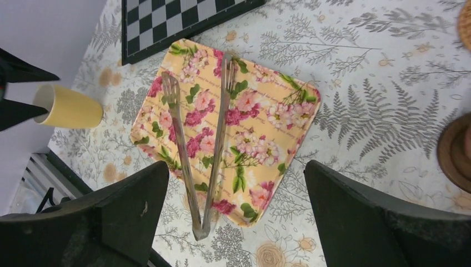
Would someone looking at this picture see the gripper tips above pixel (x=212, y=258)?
Yes
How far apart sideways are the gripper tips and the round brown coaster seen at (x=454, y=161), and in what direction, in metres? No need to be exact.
Right 0.22 metres
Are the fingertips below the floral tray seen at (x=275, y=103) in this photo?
Yes
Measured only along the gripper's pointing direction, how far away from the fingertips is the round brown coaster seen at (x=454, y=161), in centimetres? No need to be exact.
6 centimetres
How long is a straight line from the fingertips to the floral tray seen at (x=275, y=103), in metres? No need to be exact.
0.21 metres
